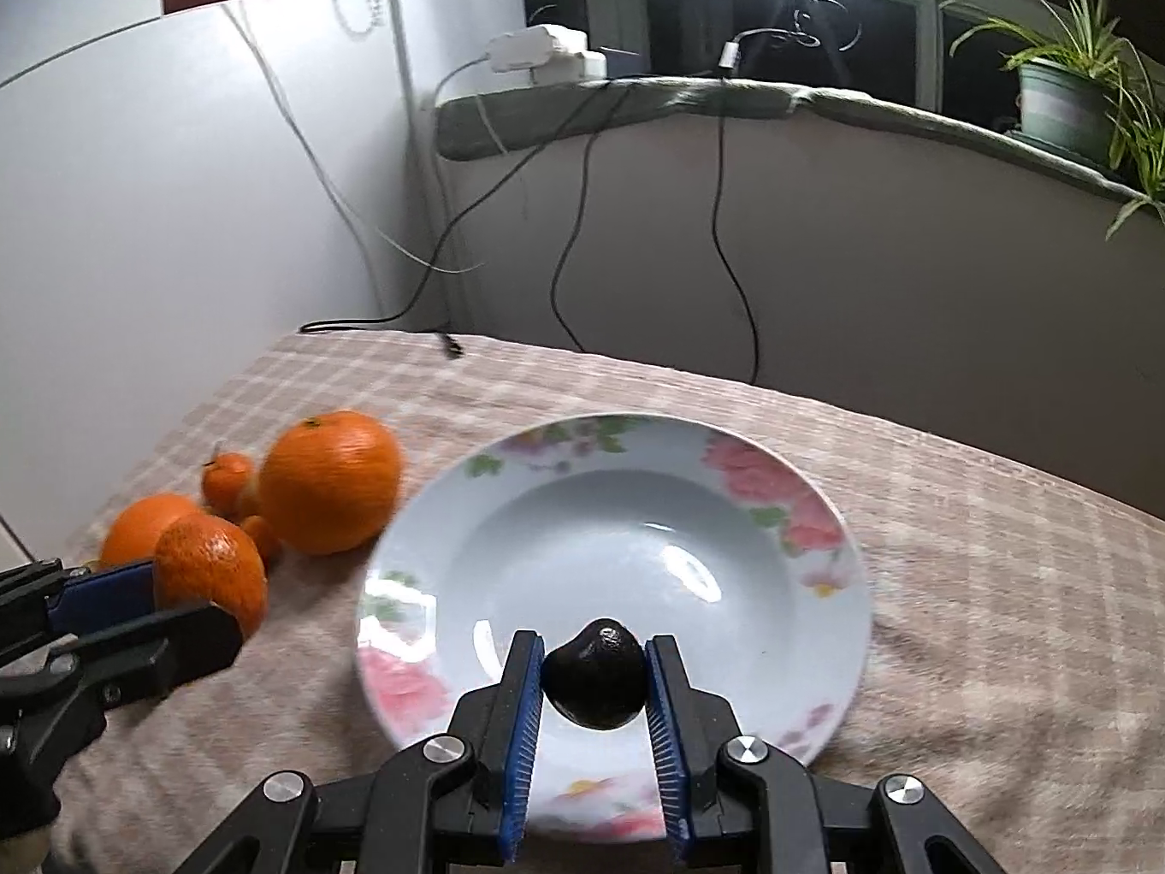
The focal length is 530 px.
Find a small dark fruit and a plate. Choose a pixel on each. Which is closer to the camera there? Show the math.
Small dark fruit: at (594, 674), depth ≈ 10.9 cm
Plate: at (756, 507), depth ≈ 20.6 cm
Depths: 10.9 < 20.6
Answer: small dark fruit
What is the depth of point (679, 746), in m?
0.081
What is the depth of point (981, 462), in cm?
24.8
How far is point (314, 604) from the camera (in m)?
0.217
